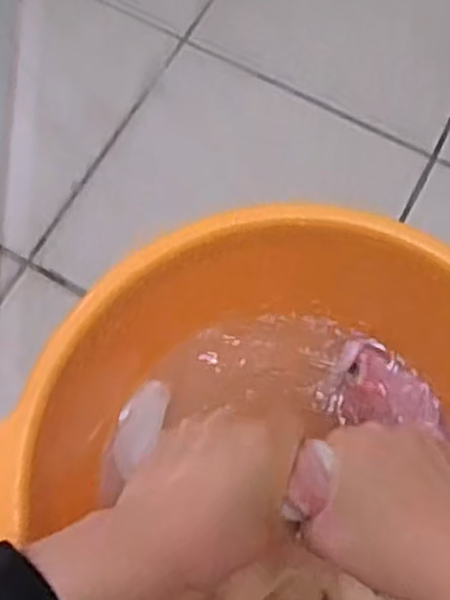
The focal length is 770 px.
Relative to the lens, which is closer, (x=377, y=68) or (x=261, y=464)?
(x=261, y=464)

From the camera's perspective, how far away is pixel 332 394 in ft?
2.194

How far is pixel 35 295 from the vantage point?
0.760m

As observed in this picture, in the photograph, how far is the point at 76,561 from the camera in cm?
33.3

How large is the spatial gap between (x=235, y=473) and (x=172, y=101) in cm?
52.8

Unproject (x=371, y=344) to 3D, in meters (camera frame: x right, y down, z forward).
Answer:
(0.126, 0.038, 0.666)

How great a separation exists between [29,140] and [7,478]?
412 millimetres

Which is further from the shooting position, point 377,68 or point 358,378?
point 377,68

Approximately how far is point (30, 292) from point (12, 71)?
254 millimetres

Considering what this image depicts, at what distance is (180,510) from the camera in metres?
0.360

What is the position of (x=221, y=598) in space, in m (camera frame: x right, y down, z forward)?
(-0.003, 0.228, 0.616)

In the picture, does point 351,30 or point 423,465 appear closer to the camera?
point 423,465

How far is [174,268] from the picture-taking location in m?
0.529

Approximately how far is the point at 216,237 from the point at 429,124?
0.390m

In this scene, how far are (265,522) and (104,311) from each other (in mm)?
186

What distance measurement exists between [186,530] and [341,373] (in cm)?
33.6

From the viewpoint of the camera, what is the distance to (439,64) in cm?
82.3

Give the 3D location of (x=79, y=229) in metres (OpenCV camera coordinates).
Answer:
(-0.147, -0.072, 0.774)

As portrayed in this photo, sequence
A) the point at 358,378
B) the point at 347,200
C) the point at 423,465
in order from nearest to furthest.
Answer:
1. the point at 423,465
2. the point at 358,378
3. the point at 347,200

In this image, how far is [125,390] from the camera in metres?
0.646

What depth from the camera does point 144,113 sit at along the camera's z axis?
0.806 metres

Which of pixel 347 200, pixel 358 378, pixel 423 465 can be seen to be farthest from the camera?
pixel 347 200

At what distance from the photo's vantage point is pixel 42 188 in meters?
0.770
